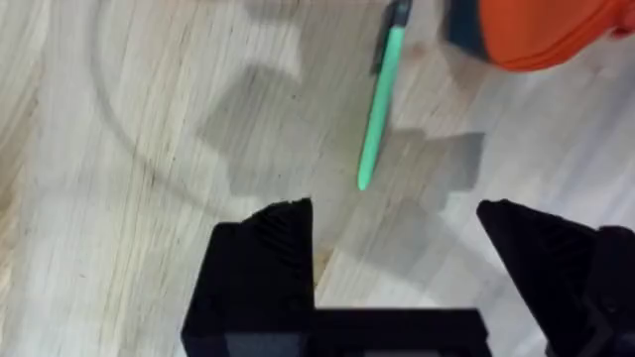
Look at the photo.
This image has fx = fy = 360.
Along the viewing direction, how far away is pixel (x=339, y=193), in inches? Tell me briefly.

Relative to the camera, pixel (x=339, y=193) sits at a depth of 10.8 inches.

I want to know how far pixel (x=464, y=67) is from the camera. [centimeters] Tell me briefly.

Pixel (x=464, y=67) has a depth from the camera of 24.8 centimeters.

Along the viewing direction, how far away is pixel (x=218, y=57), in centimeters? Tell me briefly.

From the lens, pixel (x=218, y=57) is about 23.4 centimeters away.

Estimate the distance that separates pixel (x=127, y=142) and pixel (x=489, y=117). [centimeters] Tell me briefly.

The segment joining pixel (x=127, y=142) and pixel (x=489, y=117) has a length of 25.7 centimeters.

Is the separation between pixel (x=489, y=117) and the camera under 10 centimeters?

no

